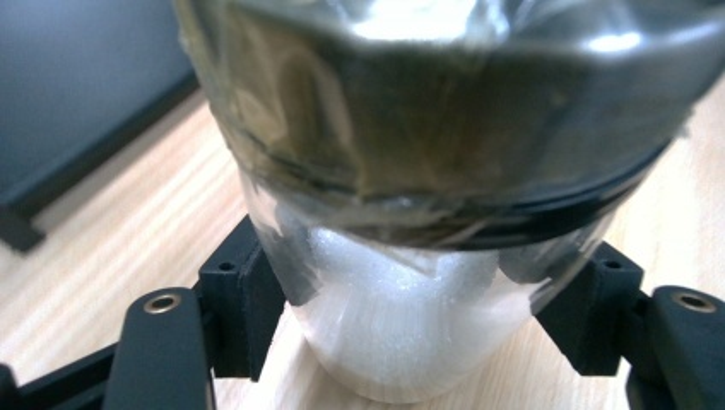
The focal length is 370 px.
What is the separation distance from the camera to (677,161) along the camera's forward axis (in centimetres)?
12.2

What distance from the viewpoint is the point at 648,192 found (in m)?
0.114

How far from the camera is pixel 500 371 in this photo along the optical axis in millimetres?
81

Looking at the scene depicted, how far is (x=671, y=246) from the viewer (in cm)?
10.1

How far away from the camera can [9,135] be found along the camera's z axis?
0.139m

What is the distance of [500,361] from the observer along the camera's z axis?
0.081m

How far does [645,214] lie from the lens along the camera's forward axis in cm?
10.9

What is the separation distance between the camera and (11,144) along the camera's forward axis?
13.6cm

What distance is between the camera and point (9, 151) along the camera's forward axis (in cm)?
13.4
